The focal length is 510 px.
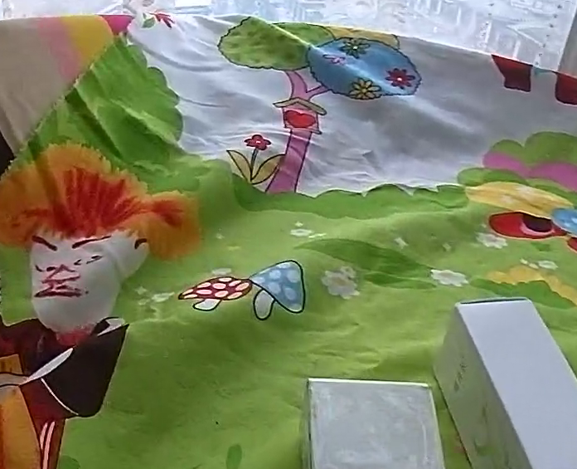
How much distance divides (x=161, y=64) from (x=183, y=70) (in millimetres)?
23

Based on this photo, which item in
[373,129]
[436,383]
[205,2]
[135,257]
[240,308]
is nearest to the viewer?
[436,383]

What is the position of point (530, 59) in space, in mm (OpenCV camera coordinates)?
(226, -190, 457)

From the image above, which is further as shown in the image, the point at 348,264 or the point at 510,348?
the point at 348,264

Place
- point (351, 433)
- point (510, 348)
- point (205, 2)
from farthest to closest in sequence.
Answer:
point (205, 2) → point (510, 348) → point (351, 433)

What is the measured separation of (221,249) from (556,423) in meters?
0.20

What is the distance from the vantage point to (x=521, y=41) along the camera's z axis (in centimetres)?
45.0

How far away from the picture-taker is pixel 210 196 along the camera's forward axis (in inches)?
12.10

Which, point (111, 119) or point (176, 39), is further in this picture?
point (176, 39)

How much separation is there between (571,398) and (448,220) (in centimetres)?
17.4

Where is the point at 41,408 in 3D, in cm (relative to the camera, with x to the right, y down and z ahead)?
(-9.9, 5.8, 17.5)

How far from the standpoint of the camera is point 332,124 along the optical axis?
1.285 feet

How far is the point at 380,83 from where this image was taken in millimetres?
418

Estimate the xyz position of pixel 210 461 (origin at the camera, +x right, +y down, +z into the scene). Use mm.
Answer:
(-32, 82, 178)

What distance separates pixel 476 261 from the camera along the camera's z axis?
287 mm

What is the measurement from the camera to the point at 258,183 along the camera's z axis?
0.33 meters

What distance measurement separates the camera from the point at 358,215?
1.055ft

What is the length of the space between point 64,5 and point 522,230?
1.520 ft

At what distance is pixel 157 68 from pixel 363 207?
189mm

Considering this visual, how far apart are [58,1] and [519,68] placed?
448mm

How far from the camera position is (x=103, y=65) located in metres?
0.31

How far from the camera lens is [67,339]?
8.68 inches

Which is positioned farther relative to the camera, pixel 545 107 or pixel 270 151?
pixel 545 107
